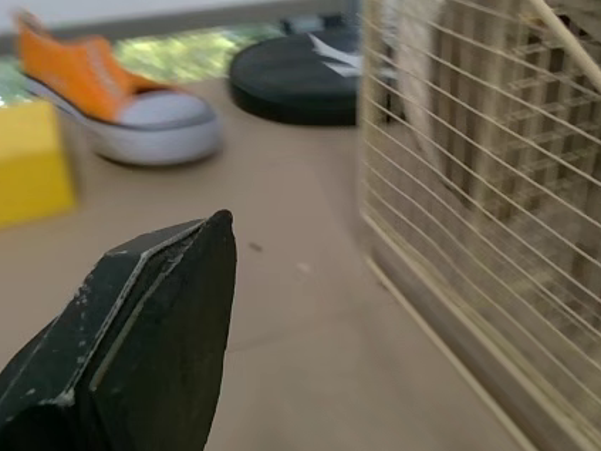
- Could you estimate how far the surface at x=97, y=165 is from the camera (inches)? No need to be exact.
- The camera is 16in from the surface at x=97, y=165.
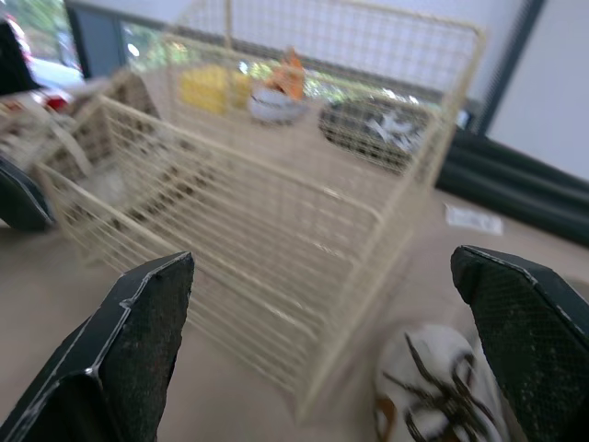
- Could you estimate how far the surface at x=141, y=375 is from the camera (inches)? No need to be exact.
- The camera is 3in from the surface at x=141, y=375.
